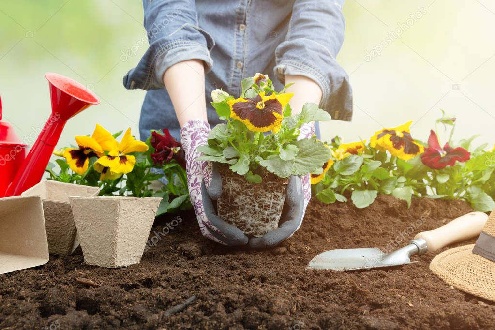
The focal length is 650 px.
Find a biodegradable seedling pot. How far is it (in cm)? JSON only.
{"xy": [113, 228], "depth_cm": 75.0}
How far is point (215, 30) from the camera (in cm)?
116.0
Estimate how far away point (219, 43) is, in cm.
115.9
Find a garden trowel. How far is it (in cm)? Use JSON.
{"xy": [402, 253], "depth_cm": 81.3}
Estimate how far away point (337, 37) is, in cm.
105.7
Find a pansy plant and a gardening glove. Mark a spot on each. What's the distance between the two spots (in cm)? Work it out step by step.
Pansy plant: pixel (127, 167), depth ≈ 92.5 cm
Gardening glove: pixel (291, 204), depth ≈ 83.4 cm
Difference across the image ≈ 23.1 cm
Depth difference = 92.5 - 83.4 = 9.1 cm
Total distance = sqrt(difference across the image^2 + depth difference^2) = sqrt(23.1^2 + 9.1^2) = 24.8 cm
